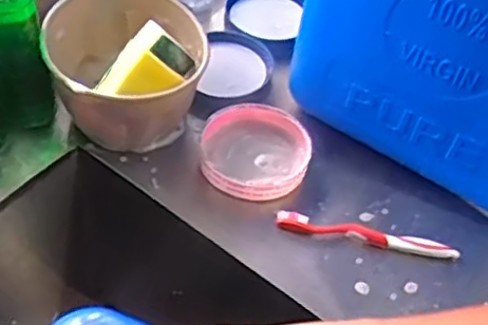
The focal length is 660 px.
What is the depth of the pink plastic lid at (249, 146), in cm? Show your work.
Edges: (199, 152), (312, 152)
True size across the line of sight ~ 12.4 cm
Size in the image = 312 - 199 = 113 px
Distance = focal length * true size / size in the image = 660 * 12.4 / 113 = 72.4 cm
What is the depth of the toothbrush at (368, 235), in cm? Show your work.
Edges: (275, 219), (459, 254)
True size across the line of sight ~ 19.2 cm
Size in the image = sqrt((459 - 275)**2 + (254 - 219)**2) = 187 px
Distance = focal length * true size / size in the image = 660 * 19.2 / 187 = 67.8 cm
